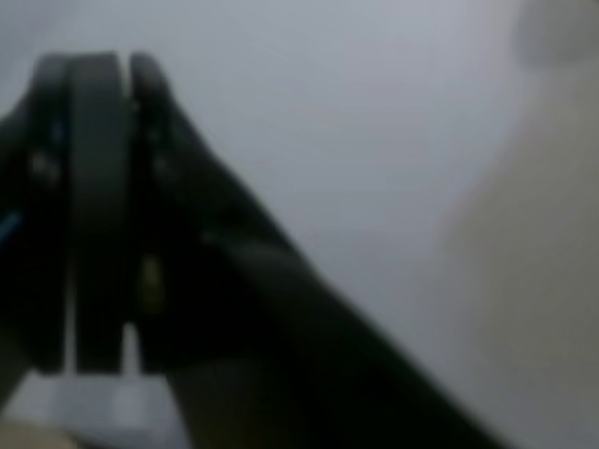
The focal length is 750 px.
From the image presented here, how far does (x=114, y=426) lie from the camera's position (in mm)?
179

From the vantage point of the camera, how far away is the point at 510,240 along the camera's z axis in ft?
0.66

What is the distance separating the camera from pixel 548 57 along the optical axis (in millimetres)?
192

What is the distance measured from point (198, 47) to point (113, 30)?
20 millimetres

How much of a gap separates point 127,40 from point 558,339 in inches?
4.96

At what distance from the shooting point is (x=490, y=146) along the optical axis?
19.3cm

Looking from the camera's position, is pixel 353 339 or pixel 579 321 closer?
pixel 353 339

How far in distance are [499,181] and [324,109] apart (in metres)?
0.04

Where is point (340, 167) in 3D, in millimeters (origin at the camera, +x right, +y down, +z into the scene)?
(9, -14, 187)

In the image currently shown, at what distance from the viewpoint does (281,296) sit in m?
0.07

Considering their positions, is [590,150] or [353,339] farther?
[590,150]

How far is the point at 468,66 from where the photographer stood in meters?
0.19

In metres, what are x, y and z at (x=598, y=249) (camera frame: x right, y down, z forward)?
(0.068, 0.005, 0.205)

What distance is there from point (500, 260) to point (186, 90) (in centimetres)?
8.6

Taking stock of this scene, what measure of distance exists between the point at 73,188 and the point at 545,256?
0.14 m

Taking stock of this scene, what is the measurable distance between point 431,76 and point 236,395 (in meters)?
0.12

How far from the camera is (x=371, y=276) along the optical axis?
194 millimetres

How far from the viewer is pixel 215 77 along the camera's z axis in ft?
0.58

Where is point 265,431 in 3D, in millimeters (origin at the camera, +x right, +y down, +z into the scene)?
(-4, 19, 73)

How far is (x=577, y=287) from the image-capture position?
0.20 metres
